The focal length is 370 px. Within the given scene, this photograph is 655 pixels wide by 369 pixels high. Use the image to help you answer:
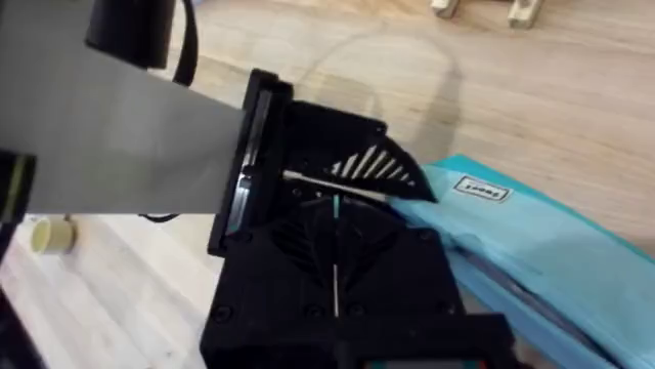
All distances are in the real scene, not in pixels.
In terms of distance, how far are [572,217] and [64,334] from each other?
2.134 feet

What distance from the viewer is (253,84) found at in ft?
0.622

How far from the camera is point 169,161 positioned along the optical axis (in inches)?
6.05

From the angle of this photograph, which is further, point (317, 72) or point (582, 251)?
point (317, 72)

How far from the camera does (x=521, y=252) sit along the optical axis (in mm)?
188

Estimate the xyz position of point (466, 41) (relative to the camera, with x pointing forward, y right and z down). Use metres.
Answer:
(0.325, 0.116, -0.120)

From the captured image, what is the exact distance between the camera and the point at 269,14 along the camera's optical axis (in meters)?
0.460

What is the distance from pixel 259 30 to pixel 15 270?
2.013ft

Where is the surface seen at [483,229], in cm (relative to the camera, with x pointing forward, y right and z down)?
(20.4, 8.2, 2.7)

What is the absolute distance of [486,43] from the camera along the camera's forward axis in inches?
12.41

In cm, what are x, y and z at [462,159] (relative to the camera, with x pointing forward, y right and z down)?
(28.1, 9.7, -1.5)

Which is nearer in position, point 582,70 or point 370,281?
point 370,281

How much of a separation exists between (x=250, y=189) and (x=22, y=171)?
4.02 inches

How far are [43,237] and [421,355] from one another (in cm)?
67.1

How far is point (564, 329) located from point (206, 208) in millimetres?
174

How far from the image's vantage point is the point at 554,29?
0.291 metres

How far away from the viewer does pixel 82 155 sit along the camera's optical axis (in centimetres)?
12.0

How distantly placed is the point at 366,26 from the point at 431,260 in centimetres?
31.0

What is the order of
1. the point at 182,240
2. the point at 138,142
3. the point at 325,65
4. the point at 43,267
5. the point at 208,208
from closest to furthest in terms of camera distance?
the point at 138,142, the point at 208,208, the point at 325,65, the point at 182,240, the point at 43,267

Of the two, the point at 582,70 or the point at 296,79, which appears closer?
the point at 582,70

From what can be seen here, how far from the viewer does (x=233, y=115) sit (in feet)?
0.594

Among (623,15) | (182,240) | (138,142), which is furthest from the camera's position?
(182,240)

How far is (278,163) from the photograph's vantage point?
19.4 cm
